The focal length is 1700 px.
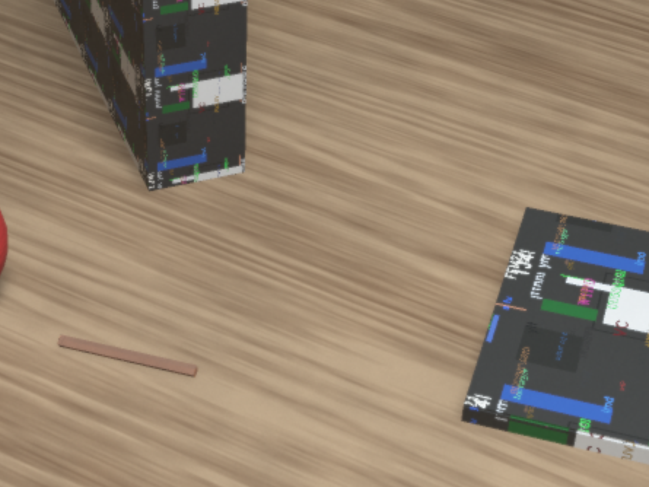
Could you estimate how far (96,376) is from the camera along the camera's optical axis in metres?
0.760

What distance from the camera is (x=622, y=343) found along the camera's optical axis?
0.777 metres

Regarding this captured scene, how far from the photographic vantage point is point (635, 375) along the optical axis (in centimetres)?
76.1

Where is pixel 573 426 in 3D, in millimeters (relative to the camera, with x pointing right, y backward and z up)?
(107, -735, -79)

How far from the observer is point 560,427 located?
0.735 metres

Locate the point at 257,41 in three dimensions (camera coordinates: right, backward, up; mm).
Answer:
(-39, -979, 116)

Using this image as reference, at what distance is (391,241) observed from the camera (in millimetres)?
843

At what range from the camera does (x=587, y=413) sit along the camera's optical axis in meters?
0.742

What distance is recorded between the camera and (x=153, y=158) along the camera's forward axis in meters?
0.853

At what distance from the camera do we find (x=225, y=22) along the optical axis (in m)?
0.819

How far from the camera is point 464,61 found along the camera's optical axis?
97.0 cm

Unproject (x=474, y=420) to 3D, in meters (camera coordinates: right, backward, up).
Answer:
(0.066, -0.746, -0.078)
